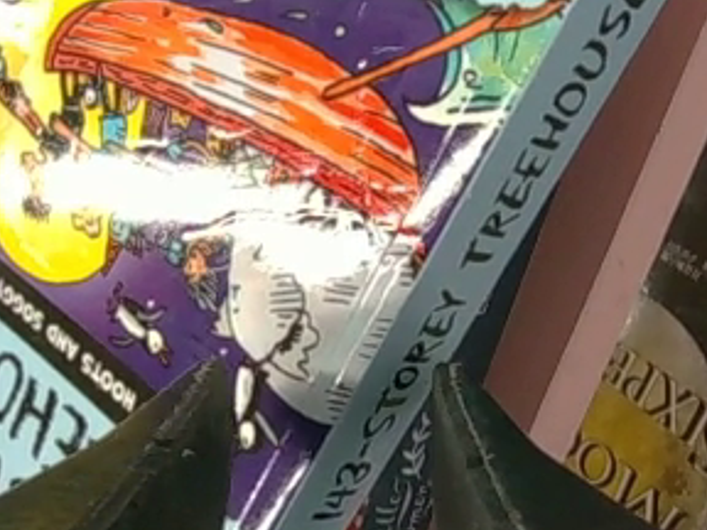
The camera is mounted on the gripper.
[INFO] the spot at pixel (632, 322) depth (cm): 34.1
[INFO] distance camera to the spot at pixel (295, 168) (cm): 15.6
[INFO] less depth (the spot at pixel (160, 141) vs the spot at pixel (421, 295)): spot at pixel (421, 295)
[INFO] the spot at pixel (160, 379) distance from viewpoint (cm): 17.0
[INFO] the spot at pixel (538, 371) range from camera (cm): 18.7
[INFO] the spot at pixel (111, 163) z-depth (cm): 18.0
